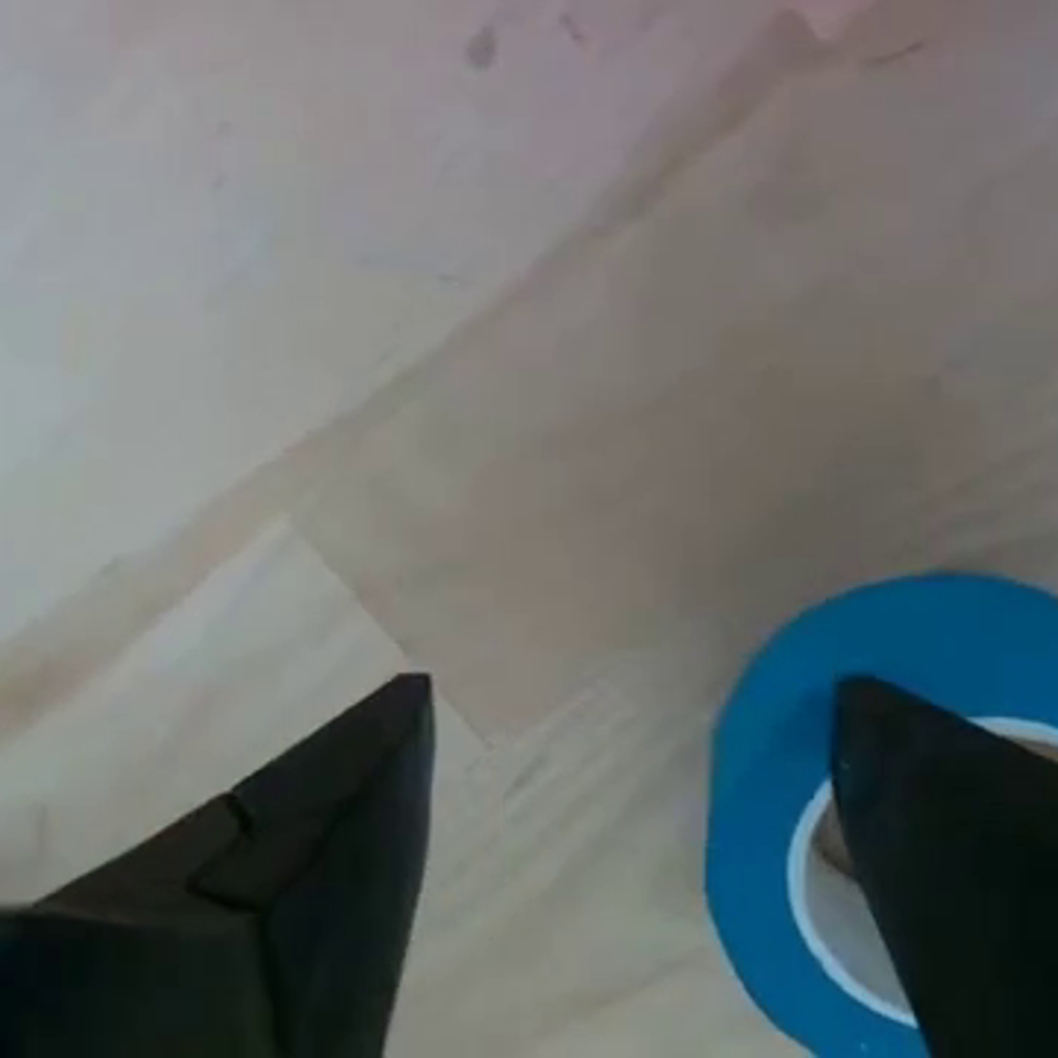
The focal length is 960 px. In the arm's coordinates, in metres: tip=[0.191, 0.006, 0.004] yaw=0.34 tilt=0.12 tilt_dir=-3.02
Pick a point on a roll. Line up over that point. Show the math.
Roll: at (965, 636)
Spot straight below the gripper: (631, 658)
Error right in the picture ≈ 0.038 m
Error up in the picture ≈ 0.008 m
Picture right, in the arm's axes = (cos(yaw), sin(yaw)) = (cos(0.34), sin(0.34)) = (0.943, 0.333)
Picture up, in the arm's axes = (-sin(yaw), cos(yaw)) = (-0.333, 0.943)
Move = error right × picture right + error up × picture up = 0.038 × (0.943, 0.333) + 0.008 × (-0.333, 0.943) = (0.033, 0.020) m
Target = tip + move = (0.191, 0.006) + (0.033, 0.020) = (0.224, 0.026) m
Distance to move = √(0.033² + 0.020²) = 0.039 m
Lined up already (within 0.02 m)? 0.039 ≥ 0.02, so no
